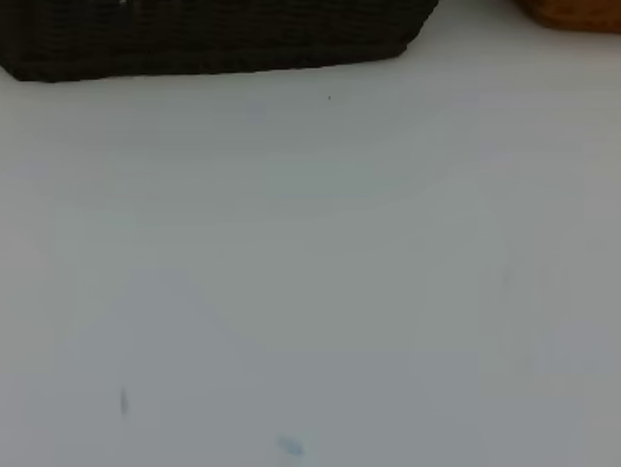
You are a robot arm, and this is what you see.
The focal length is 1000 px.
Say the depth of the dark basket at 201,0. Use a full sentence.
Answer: The dark basket at 201,0 sits 19.9in from the camera.
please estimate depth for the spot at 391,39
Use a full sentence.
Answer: The range from the camera to the spot at 391,39 is 22.7in.
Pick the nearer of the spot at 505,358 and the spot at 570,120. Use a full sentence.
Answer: Comparing the spot at 505,358 and the spot at 570,120, the smaller distance from the camera belongs to the spot at 505,358.
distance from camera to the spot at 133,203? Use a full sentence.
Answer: The estimated depth of the spot at 133,203 from the camera is 19.3in.
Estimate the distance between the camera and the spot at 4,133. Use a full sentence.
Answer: The camera sees the spot at 4,133 at a depth of 19.8in.
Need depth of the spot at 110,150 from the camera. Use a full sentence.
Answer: The camera depth at the spot at 110,150 is 20.1in.
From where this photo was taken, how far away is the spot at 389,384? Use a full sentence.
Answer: The depth of the spot at 389,384 is 17.8in.
